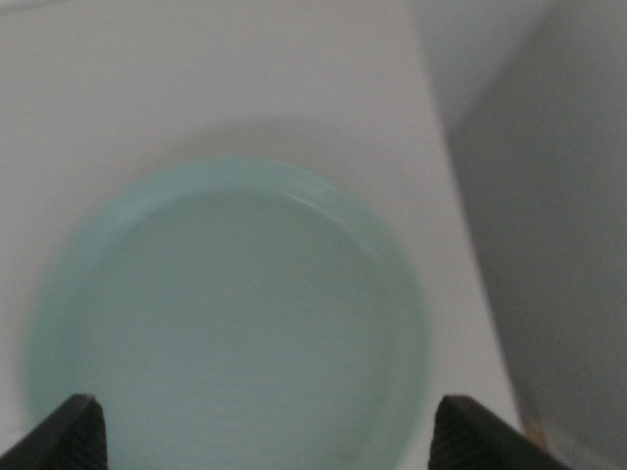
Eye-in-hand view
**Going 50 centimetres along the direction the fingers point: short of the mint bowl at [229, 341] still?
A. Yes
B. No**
B. No

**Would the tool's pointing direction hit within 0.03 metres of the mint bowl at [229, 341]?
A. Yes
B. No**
B. No

